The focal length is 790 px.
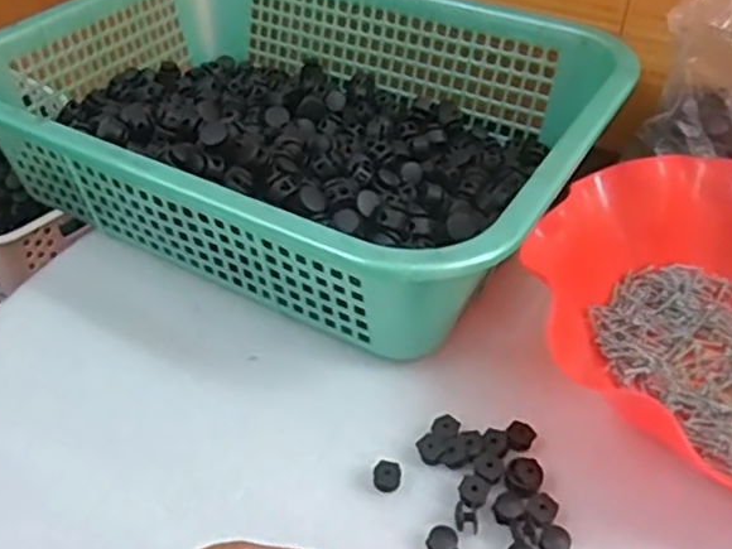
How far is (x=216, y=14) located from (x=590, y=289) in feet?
1.323

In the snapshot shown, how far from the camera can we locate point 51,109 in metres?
0.563

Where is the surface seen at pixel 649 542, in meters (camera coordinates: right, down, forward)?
(0.128, 0.121, 0.367)

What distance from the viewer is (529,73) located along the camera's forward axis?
0.570 m

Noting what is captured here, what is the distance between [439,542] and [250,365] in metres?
0.141

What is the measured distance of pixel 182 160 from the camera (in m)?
0.449

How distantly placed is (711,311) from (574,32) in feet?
0.698

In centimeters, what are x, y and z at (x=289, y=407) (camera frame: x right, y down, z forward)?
(-4.0, 6.9, 41.4)

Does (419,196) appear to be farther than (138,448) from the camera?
Yes

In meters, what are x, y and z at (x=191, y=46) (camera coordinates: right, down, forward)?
(-0.152, -0.199, 0.671)

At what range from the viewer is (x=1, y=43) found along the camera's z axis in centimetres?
52.3

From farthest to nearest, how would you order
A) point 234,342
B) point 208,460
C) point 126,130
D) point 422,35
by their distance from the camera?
point 422,35 → point 126,130 → point 234,342 → point 208,460

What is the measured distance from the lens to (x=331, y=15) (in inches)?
24.93

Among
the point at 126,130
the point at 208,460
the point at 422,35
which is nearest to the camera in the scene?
the point at 208,460

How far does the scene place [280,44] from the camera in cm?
66.8

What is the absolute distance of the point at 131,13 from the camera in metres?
0.607

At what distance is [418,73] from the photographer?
2.021 feet

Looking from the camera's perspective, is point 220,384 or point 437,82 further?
point 437,82

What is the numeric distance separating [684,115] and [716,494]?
0.234m

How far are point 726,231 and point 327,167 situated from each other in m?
0.240

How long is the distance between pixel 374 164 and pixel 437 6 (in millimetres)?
178

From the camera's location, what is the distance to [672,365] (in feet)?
1.419

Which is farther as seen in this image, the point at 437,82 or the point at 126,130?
the point at 437,82
